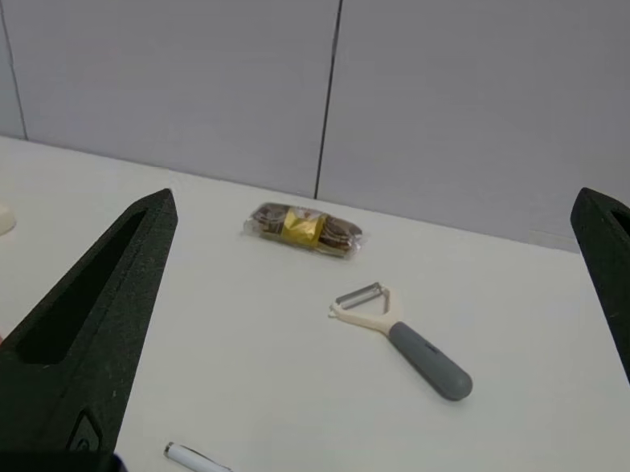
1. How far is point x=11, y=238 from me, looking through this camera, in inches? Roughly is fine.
approximately 21 inches
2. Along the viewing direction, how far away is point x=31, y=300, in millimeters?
approximately 457 millimeters
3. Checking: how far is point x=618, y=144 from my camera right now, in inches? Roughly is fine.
approximately 21 inches
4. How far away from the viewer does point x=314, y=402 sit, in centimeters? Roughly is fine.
approximately 39 centimeters
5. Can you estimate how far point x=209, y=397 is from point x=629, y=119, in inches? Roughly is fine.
approximately 19 inches
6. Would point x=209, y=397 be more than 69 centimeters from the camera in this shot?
no
